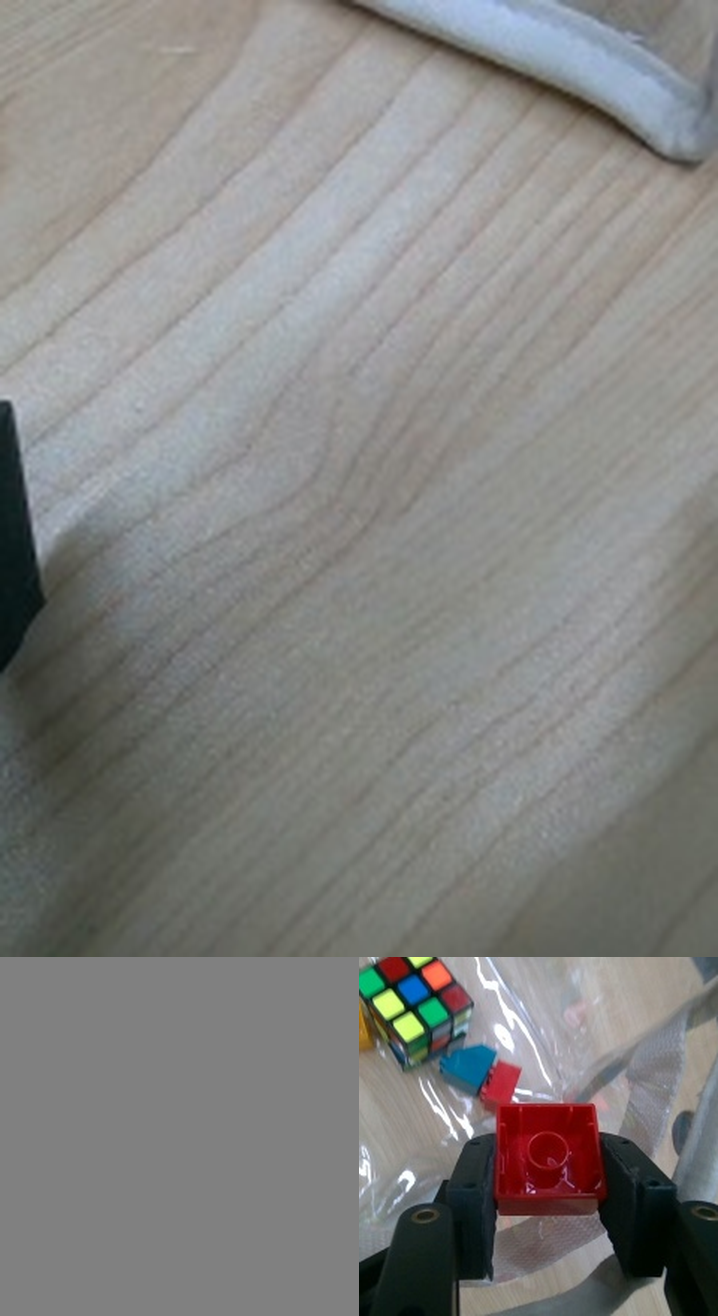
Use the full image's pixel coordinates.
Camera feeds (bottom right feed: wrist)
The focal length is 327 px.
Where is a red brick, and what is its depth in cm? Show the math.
Location: (546, 1158)
Opposite edges: (550, 1104), (550, 1215)
Span in pixels = 1215 − 1104 = 111 px
Real span ≈ 3.6 cm
Distance = focal length × real span ÷ span in pixels = 327 × 3.6 ÷ 111 = 10.6 cm
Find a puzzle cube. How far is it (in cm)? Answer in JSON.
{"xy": [413, 1005], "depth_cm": 20.4}
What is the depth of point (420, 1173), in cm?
25.1
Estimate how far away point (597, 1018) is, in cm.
30.1
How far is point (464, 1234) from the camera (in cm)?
7.3
